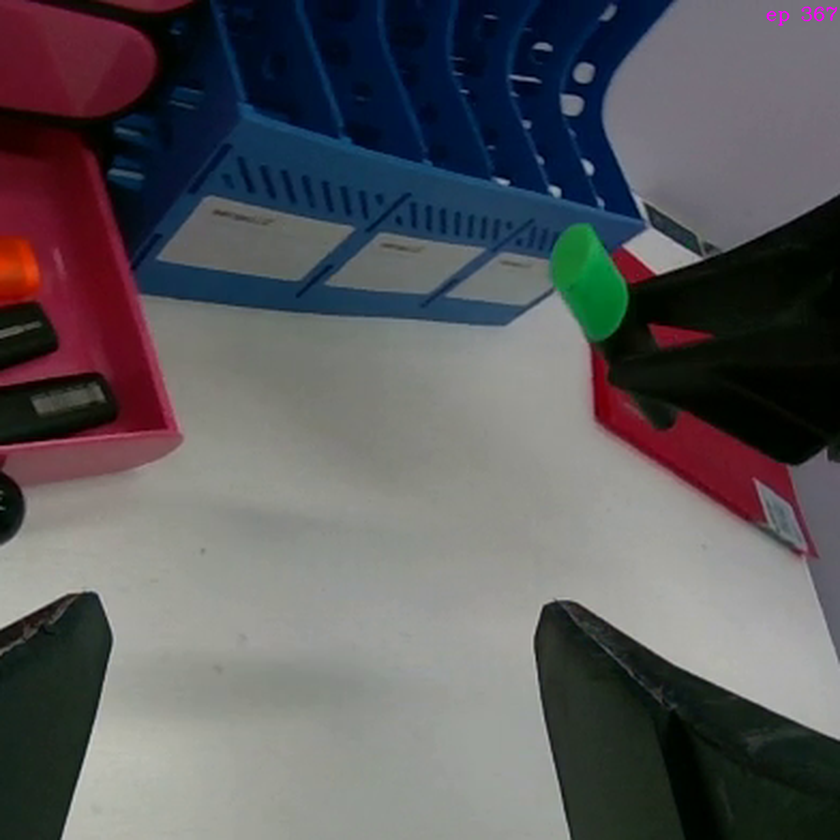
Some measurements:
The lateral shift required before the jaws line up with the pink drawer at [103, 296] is 0.11 m left.
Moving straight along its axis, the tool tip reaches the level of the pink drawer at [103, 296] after 0.23 m.
